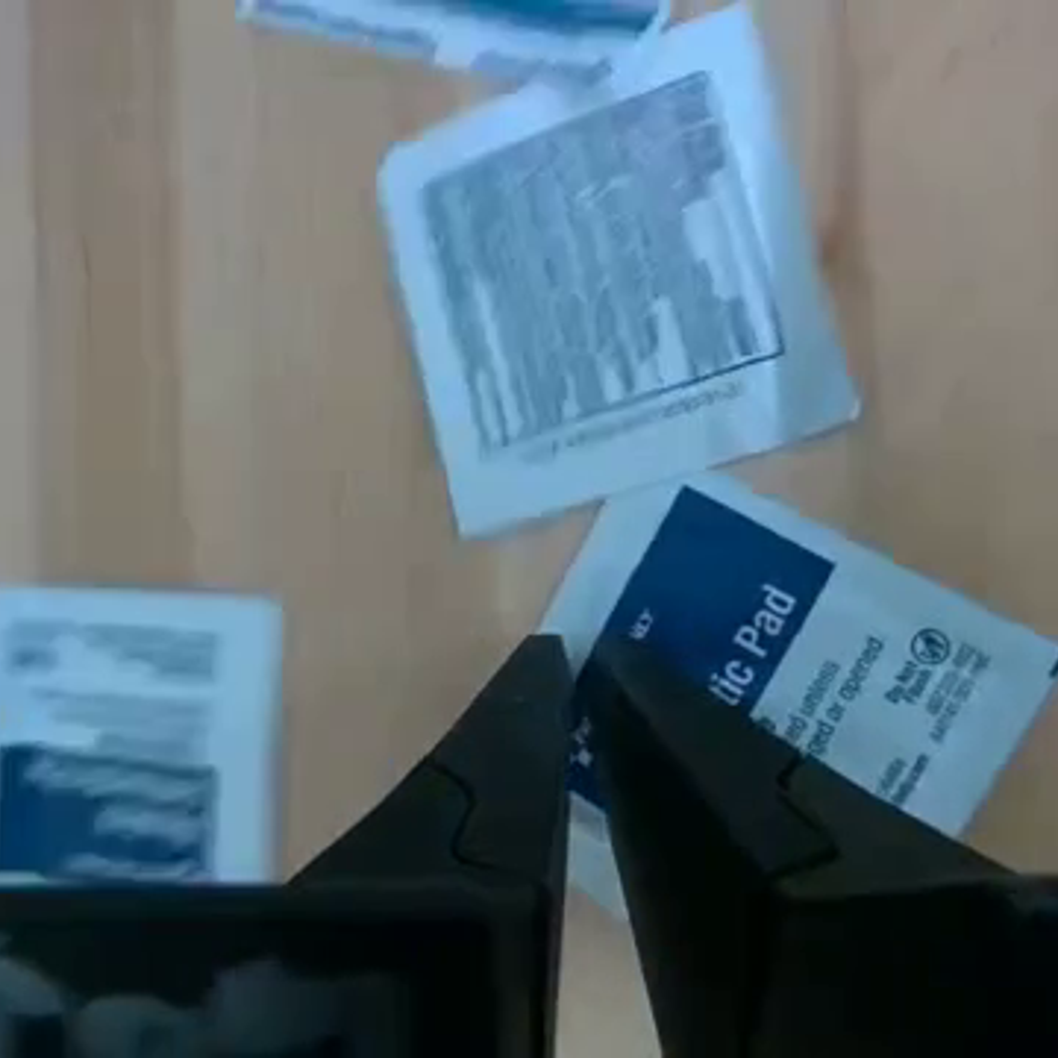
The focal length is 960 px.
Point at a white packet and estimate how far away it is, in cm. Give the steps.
Location: (900, 680)
Endpoints: (588, 539), (1013, 754)
Size in pixels = sqrt((1013 - 588)^2 + (754 - 539)^2) = 476 px
Real size ≈ 4.8 cm
Distance from the camera = focal length * real size / size in pixels = 960 * 4.8 / 476 = 9.7 cm
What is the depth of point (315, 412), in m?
0.122
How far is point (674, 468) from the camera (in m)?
0.106
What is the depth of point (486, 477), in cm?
11.4
